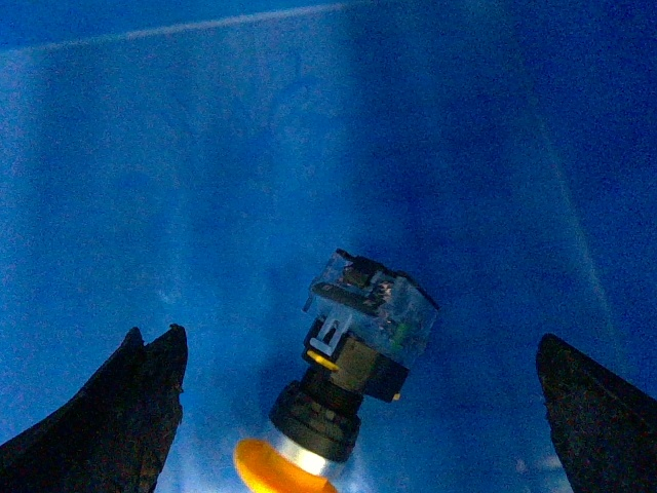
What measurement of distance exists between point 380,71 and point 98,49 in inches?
6.24

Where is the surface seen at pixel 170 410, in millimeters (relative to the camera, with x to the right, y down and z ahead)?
(-36, 36, 93)

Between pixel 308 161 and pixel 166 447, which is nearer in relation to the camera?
pixel 166 447

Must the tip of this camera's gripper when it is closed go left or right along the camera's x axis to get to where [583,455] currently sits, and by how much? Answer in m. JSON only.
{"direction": "right", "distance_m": 0.046}

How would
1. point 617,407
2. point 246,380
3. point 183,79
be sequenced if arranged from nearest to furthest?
1. point 617,407
2. point 246,380
3. point 183,79

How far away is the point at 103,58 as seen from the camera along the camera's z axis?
22.7 cm

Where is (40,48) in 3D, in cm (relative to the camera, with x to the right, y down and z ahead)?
(-16.2, -11.4, 22.8)

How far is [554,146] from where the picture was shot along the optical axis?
7.64 inches

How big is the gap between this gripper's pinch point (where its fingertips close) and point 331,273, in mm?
53

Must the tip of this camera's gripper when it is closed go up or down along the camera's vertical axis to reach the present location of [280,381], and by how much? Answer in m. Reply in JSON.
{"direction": "down", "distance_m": 0.032}

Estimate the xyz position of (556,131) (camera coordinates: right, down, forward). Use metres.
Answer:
(0.107, -0.057, 0.191)

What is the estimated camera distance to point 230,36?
226 millimetres

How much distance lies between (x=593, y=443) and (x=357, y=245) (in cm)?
12.1

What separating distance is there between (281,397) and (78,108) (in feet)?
0.631

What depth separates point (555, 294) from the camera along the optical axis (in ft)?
0.579

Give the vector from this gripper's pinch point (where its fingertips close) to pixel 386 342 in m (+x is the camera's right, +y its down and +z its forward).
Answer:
(0.012, 0.008, 0.038)

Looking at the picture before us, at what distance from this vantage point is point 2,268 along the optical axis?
0.640 feet

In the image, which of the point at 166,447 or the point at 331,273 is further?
the point at 331,273

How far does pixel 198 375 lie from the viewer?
0.174 metres

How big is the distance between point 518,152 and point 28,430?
209mm

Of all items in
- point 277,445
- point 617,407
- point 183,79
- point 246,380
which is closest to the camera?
point 617,407

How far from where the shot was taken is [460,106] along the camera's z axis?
0.208 meters

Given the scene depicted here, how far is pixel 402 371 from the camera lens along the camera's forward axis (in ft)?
0.481

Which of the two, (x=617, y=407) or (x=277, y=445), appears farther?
(x=277, y=445)

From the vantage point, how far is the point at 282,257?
0.620 ft

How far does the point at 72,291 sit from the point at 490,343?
19.0cm

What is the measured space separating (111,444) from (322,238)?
5.11 inches
